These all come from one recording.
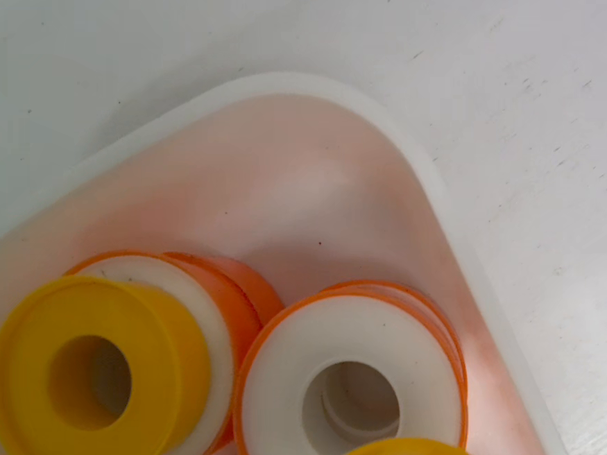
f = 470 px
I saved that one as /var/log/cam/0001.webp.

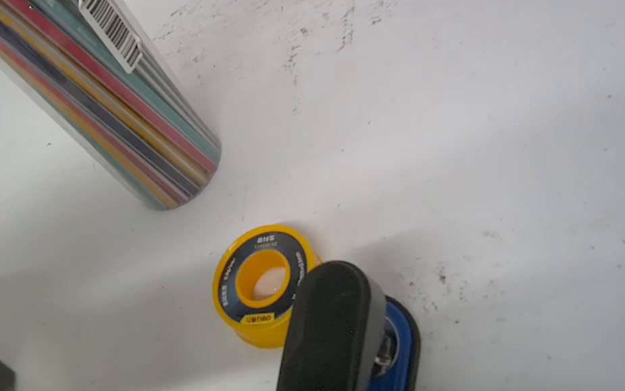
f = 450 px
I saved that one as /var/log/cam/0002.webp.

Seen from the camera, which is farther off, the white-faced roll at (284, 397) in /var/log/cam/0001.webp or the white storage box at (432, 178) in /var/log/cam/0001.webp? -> The white-faced roll is deeper.
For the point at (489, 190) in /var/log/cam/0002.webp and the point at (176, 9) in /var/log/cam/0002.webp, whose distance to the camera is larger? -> I think the point at (176, 9) in /var/log/cam/0002.webp.
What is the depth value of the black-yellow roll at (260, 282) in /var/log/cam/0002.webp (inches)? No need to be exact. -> It's 9 inches away.
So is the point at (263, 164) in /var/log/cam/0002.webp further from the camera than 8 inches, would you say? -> yes
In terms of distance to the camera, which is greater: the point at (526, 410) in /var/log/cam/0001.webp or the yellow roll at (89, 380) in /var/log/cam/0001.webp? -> Probably the yellow roll at (89, 380) in /var/log/cam/0001.webp.
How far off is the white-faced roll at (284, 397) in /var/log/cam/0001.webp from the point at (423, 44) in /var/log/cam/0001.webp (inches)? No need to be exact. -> The distance is about 5 inches.
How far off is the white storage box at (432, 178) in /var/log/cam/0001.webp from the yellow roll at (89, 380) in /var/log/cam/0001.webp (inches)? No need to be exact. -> Just about 5 inches.
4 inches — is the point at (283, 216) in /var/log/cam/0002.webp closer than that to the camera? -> no
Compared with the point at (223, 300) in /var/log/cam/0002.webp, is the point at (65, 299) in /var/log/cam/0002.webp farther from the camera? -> yes
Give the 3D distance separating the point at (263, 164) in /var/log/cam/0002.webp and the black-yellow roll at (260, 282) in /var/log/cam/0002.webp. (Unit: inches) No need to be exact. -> I'd say 3 inches.
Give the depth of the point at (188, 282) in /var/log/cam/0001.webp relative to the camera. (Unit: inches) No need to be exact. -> 6 inches, roughly.
